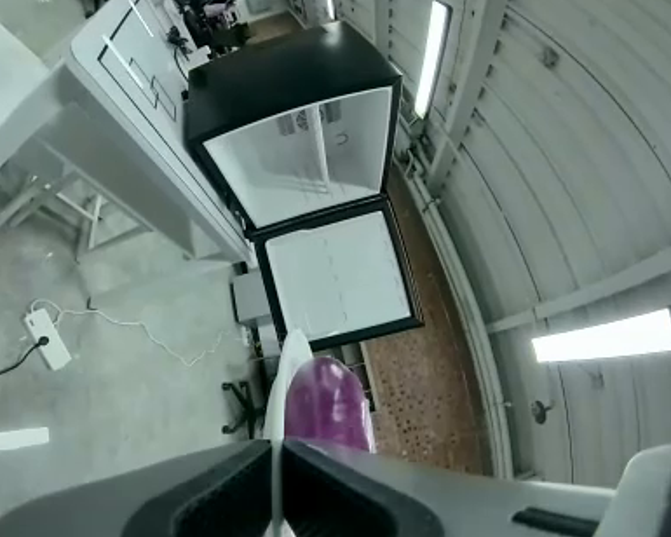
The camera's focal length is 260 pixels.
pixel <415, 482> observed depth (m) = 0.061
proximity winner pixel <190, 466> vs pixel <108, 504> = pixel <108, 504>
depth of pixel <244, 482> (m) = 0.065
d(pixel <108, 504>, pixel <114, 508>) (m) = 0.003
